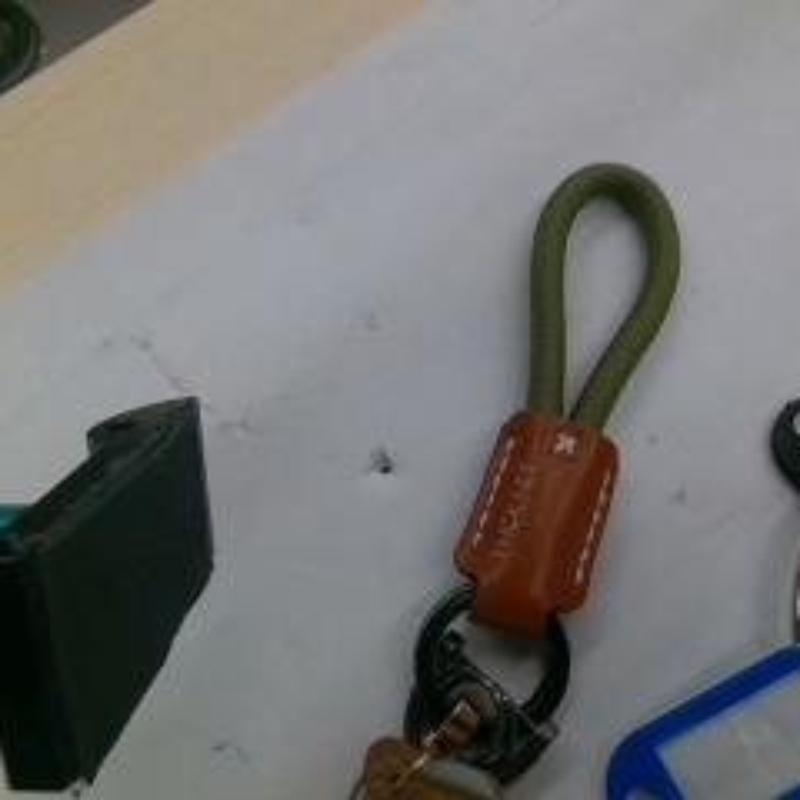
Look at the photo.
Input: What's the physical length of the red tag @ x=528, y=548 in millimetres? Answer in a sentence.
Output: Tip to tip, the red tag @ x=528, y=548 measures about 38 mm.
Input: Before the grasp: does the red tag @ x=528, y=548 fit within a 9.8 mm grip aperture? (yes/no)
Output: No.
